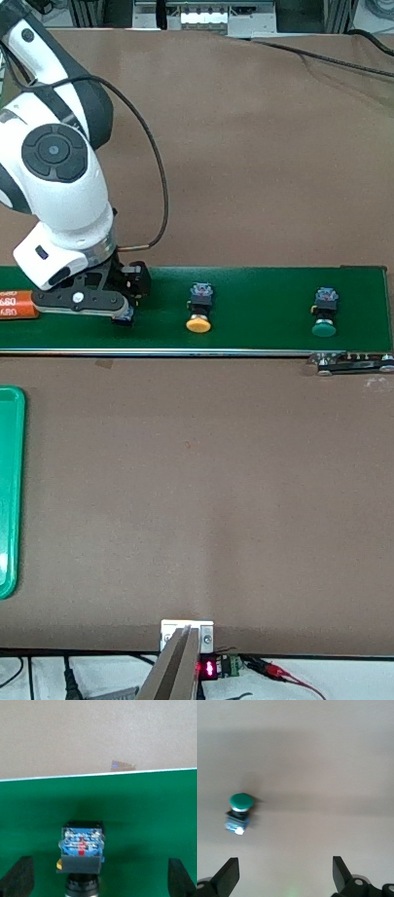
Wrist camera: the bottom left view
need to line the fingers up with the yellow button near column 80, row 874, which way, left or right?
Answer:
Left.
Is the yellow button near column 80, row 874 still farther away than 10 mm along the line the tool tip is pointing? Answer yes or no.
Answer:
Yes.
